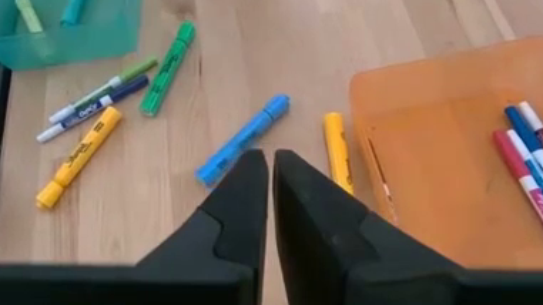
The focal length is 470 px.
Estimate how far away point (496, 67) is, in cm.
42.3
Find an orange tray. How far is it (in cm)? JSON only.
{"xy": [429, 103], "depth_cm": 45.0}
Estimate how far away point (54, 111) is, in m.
0.532
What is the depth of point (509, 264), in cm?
37.5
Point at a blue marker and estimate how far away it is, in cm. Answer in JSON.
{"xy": [204, 173], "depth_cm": 45.0}
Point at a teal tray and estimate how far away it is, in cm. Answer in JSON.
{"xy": [103, 37], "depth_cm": 52.6}
